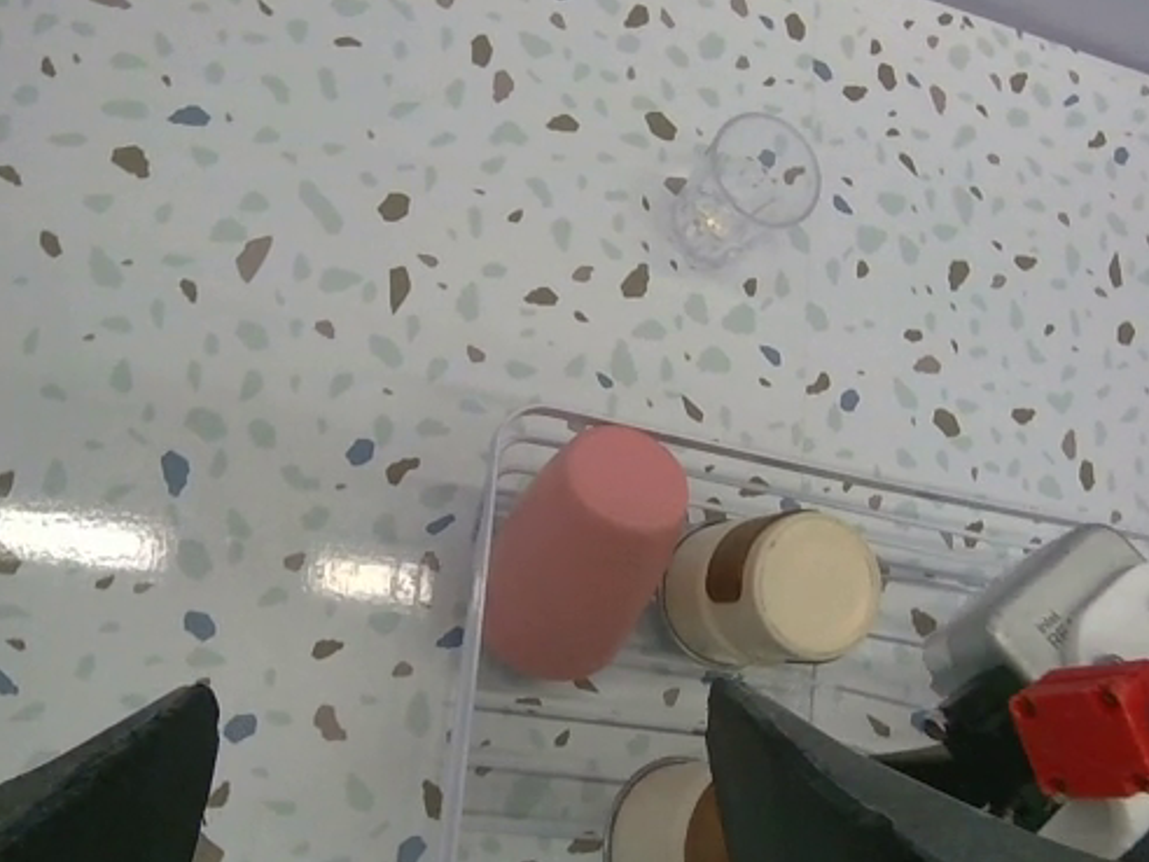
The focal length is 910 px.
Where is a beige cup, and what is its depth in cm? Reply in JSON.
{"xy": [783, 587], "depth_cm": 38.5}
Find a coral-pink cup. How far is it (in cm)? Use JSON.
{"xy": [580, 557], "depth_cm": 35.3}
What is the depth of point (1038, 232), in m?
0.610
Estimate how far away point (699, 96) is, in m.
0.547
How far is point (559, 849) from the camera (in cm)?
45.6
